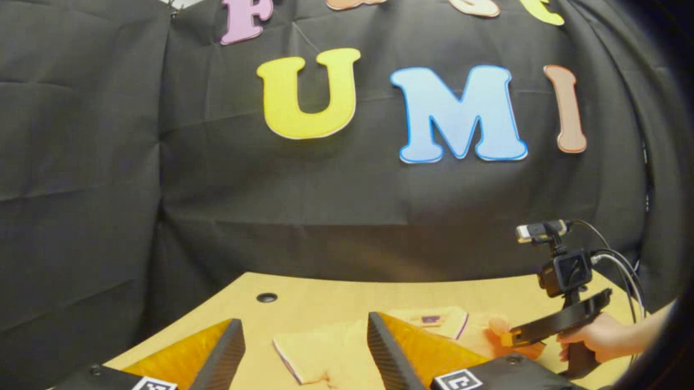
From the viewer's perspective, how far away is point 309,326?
0.580m

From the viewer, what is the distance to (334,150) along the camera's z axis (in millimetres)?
926

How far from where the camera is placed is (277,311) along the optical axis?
2.125 feet

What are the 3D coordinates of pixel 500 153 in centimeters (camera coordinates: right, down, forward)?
(53.6, -16.0, 80.9)

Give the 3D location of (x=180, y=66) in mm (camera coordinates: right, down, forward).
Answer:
(-876, -825, 1111)

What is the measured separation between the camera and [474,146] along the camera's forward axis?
0.827m

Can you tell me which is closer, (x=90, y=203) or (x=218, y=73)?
(x=90, y=203)

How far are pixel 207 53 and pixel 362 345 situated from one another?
60.48 inches

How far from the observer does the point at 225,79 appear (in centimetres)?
104.0

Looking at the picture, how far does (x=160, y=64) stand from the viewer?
1.121m

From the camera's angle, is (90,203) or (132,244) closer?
(90,203)

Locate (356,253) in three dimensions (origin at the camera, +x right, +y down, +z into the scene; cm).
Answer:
(3.5, 22.5, 89.2)

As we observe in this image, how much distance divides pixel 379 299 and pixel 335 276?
232 millimetres

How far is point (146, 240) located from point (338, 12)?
1532mm

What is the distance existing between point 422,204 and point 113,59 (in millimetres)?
1619

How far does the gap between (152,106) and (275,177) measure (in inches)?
35.62

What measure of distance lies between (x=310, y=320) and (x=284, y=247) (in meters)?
0.396

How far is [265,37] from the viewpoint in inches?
40.15

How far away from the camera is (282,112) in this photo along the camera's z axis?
98.6cm

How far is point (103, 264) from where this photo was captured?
0.749m
